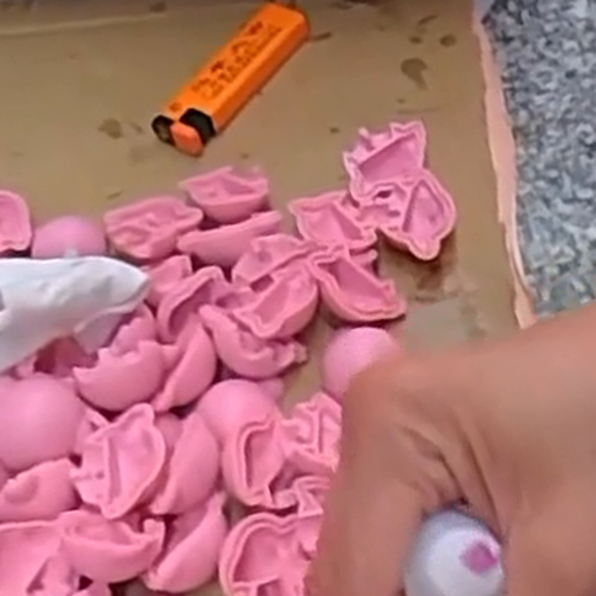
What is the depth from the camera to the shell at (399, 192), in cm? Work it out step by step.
Edge pixels: (376, 130), (428, 263)
Real size parallel to the image plane ≈ 5.2 cm
Size in the image = √((428 - 376)² + (263 - 130)²) = 143 px
Focal length ≈ 1140 px
Distance from the camera = focal length · real size / size in the image = 1140 · 5.2 / 143 = 41.5 cm
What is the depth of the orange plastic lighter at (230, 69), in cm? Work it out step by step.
Edge pixels: (299, 8), (166, 144)
Real size parallel to the image plane ≈ 7.8 cm
Size in the image = √((299 - 166)² + (144 - 8)²) = 190 px
Distance from the camera = focal length · real size / size in the image = 1140 · 7.8 / 190 = 46.8 cm
